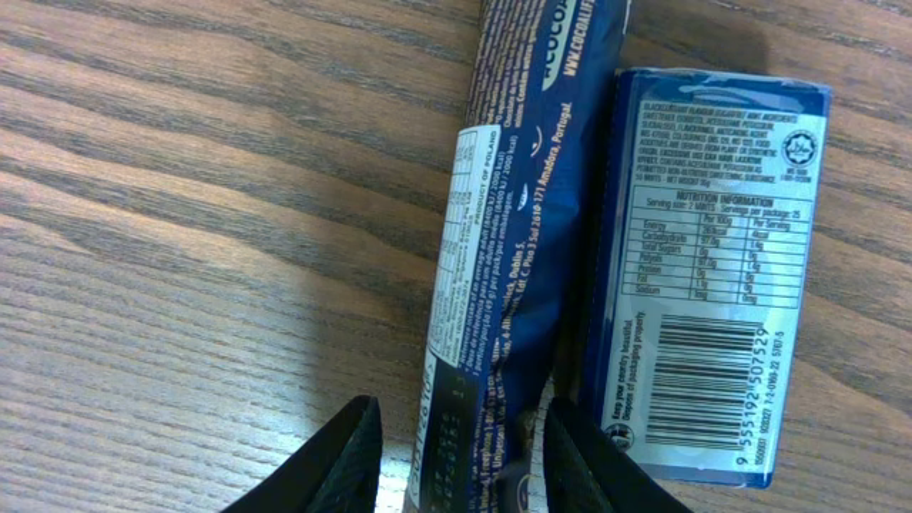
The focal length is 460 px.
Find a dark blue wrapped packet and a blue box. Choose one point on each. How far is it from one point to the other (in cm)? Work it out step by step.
Dark blue wrapped packet: at (508, 257), depth ≈ 8.2 cm
Blue box: at (707, 257), depth ≈ 8.5 cm
Offset in the image plane ≈ 3.7 cm
Depth offset = 8.5 − 8.2 = 0.3 cm
Straight-line distance = √(offset in the image plane² + depth offset²) = √(3.7² + 0.3²) = 3.7 cm
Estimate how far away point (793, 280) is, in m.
0.086
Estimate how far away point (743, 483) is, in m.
0.089
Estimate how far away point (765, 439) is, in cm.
8.8
